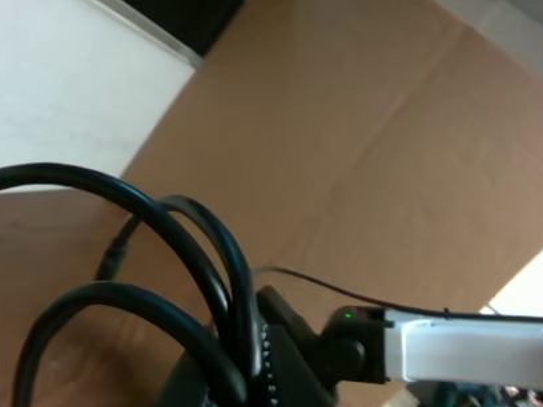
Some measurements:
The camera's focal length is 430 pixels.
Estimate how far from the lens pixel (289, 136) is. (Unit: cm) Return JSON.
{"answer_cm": 96.3}
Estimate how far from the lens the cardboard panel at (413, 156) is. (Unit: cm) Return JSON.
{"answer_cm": 92.1}
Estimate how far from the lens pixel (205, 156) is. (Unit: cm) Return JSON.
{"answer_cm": 100.4}
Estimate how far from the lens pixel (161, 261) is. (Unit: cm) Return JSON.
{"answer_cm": 93.4}
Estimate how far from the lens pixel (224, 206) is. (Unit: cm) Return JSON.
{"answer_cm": 100.9}
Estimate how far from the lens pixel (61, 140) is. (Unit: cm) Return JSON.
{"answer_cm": 74.8}
